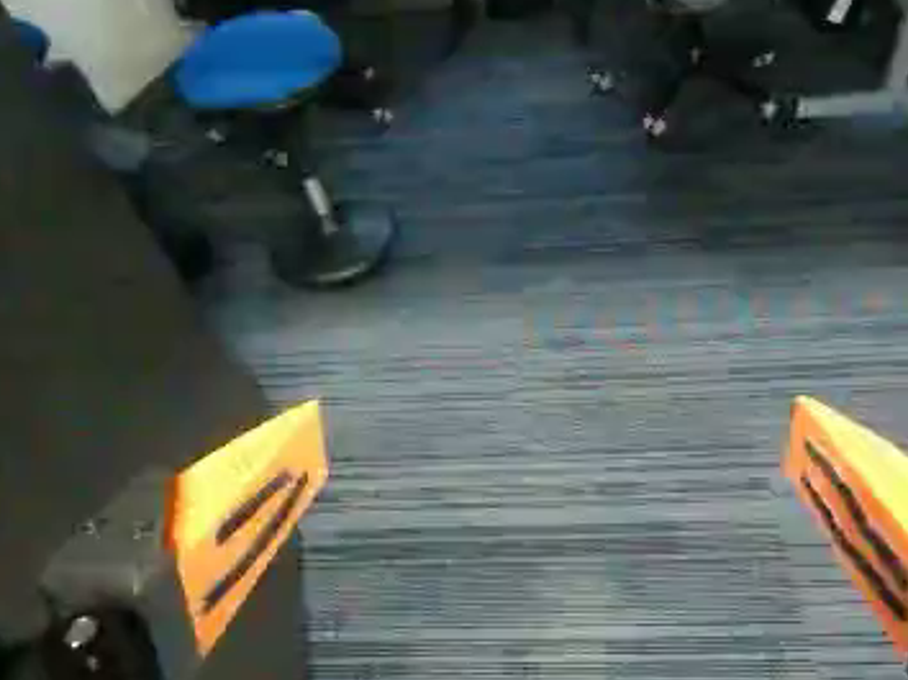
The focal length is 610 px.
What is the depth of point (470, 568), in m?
0.978
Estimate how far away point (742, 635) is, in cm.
87.0
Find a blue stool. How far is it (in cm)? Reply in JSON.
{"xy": [252, 73], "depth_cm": 114.6}
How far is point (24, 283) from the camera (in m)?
0.482
